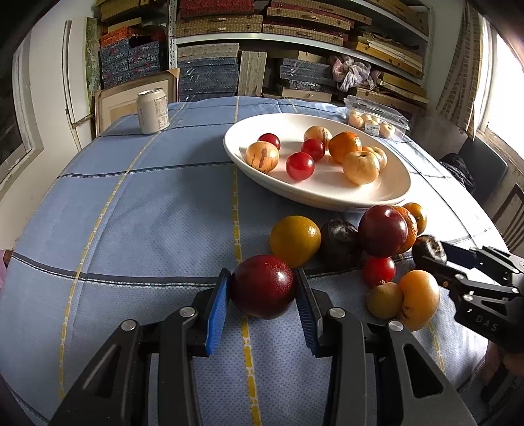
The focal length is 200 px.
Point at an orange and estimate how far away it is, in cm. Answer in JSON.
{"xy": [346, 142], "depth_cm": 22.9}
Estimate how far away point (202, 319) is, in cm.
7.4
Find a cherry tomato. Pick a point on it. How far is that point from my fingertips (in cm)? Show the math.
Where the fingertips would meet: at (262, 275), depth ≈ 13.1 cm
Cherry tomato: at (301, 163), depth ≈ 20.3 cm
Ahead = object depth − fingertip depth = 20.3 − 13.1 = 7.2 cm
Right of the fingertips ≈ 4.0 cm
Down from the fingertips ≈ -9.7 cm
Straight-line distance = √(ahead² + right² + down²) = √(7.2² + 4.0² + (-9.7)²) = 12.7 cm
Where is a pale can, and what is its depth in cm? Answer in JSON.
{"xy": [151, 102], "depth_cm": 28.5}
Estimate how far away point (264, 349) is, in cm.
11.0
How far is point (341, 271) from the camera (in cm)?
15.4
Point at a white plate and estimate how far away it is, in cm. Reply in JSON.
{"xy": [239, 138], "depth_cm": 25.1}
